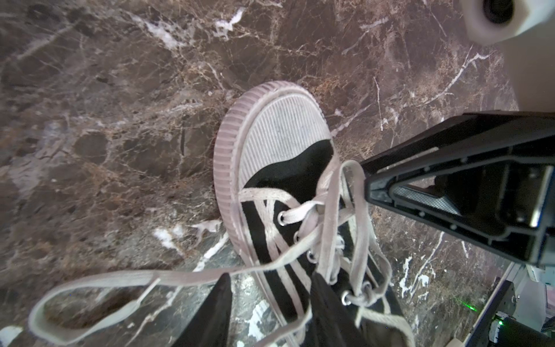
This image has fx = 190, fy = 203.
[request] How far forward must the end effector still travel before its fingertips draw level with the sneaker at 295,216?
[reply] About 3.8 centimetres
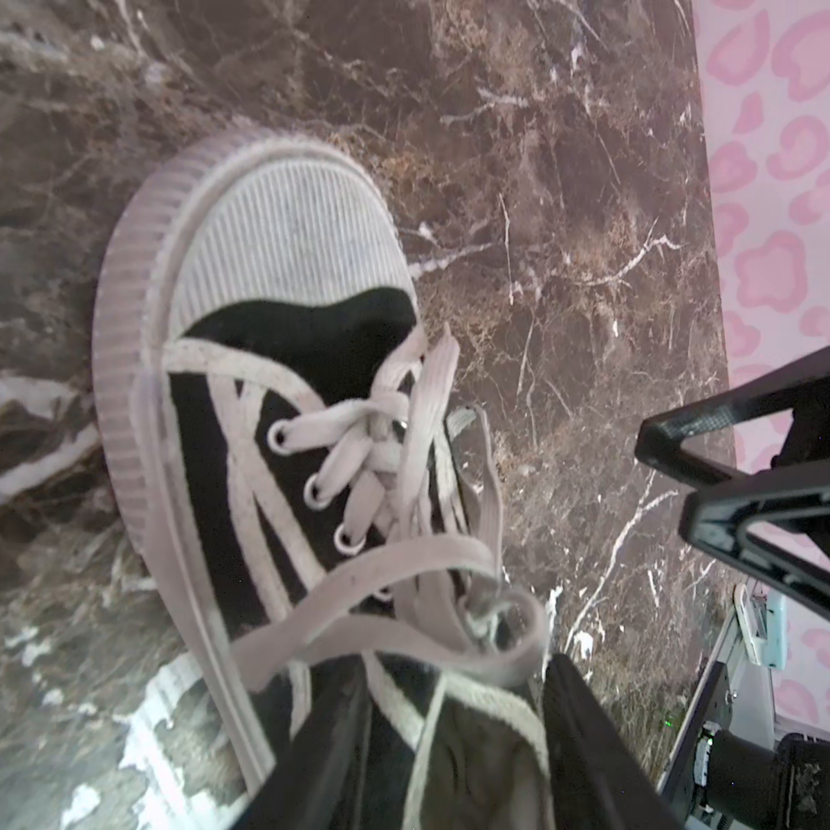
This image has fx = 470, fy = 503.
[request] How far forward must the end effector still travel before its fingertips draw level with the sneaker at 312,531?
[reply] About 3.3 centimetres
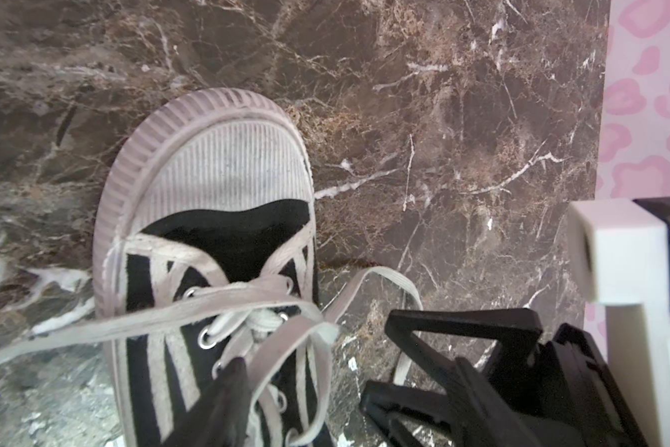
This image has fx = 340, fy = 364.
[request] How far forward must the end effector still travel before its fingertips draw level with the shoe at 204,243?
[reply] About 5.4 centimetres
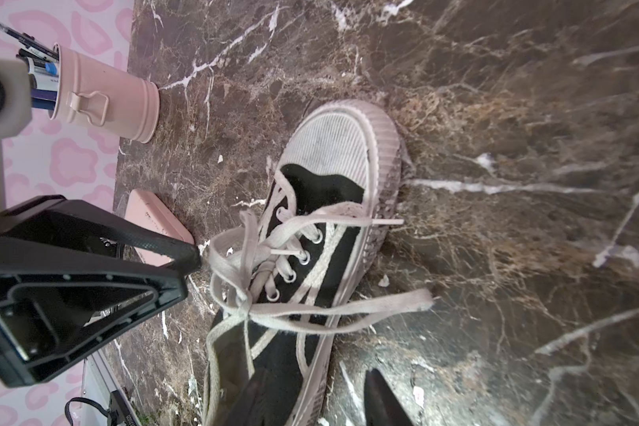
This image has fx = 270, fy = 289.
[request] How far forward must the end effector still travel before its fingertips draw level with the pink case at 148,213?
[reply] About 27.1 centimetres
